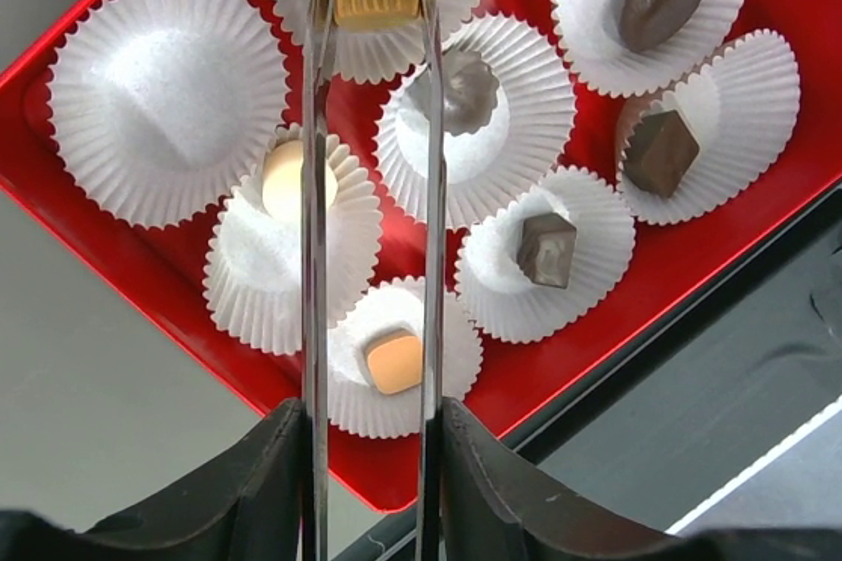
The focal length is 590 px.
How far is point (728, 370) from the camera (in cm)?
33.4
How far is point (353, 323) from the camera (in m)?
0.259
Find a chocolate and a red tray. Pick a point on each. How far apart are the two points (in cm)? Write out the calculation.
Chocolate: pixel (663, 3), depth ≈ 21.7 cm
Red tray: pixel (153, 267), depth ≈ 21.1 cm
Gap across the image ≈ 21.2 cm
Depth gap = 21.7 - 21.1 = 0.6 cm
Distance = √(gap across the image² + depth gap²) = √(21.2² + 0.6²) = 21.2 cm
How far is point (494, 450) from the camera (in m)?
0.107
